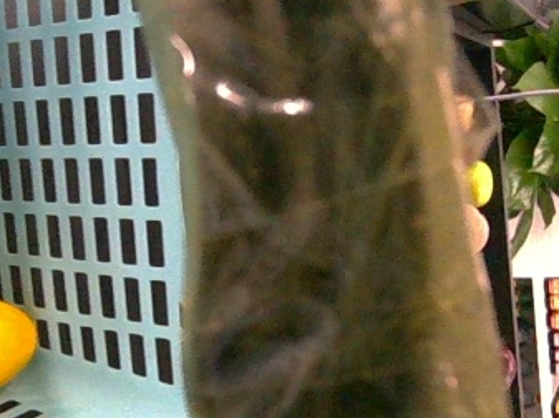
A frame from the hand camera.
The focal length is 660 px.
Of the surface at (x=43, y=357) and the surface at (x=143, y=108), the more remote from the camera is the surface at (x=43, y=357).
The image puts the surface at (x=72, y=196) at a depth of thirty centimetres.
In the real scene, the surface at (x=75, y=306) and the surface at (x=72, y=196) are separated by six centimetres, point to point.
Relative to the camera, the surface at (x=166, y=204) sits at a depth of twenty-eight centimetres.
From the viewpoint of this photo, the surface at (x=62, y=126) is twenty-nine centimetres away.
